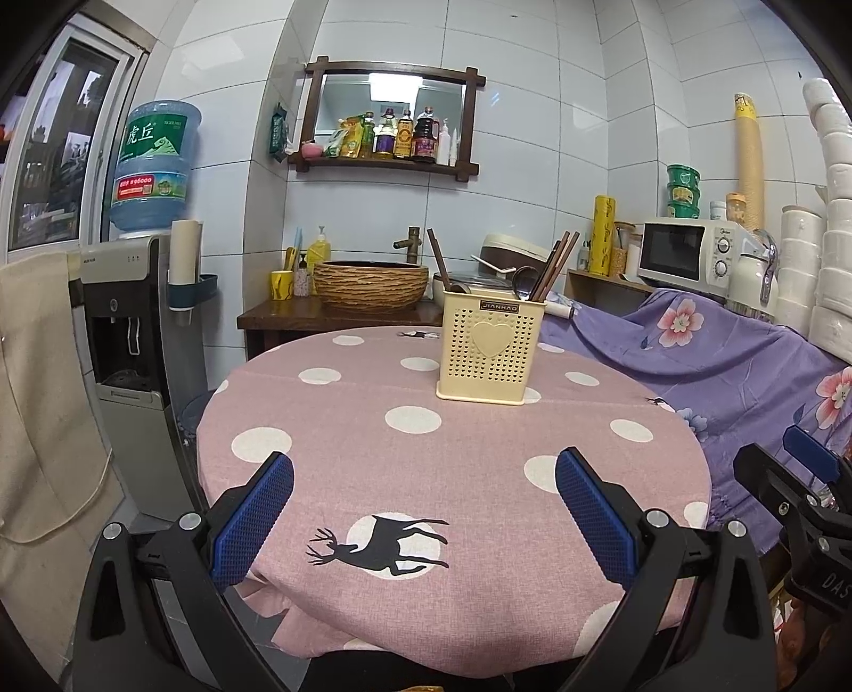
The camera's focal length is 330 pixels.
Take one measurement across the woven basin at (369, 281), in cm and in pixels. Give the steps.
True size ≈ 35.9 cm
Edges: (312, 285), (426, 289)
Size in pixels = √((426 - 312)² + (289 - 285)²) = 114 px
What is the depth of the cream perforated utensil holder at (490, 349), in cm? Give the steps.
True size ≈ 13.1 cm
Edges: (442, 342), (534, 350)
Size in pixels = √((534 - 442)² + (350 - 342)²) = 92 px
Distance from the camera = focal length · true size / size in pixels = 330 · 13.1 / 92 = 47.0 cm
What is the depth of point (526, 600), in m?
0.172
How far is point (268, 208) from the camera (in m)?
0.994
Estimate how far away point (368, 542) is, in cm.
22.0
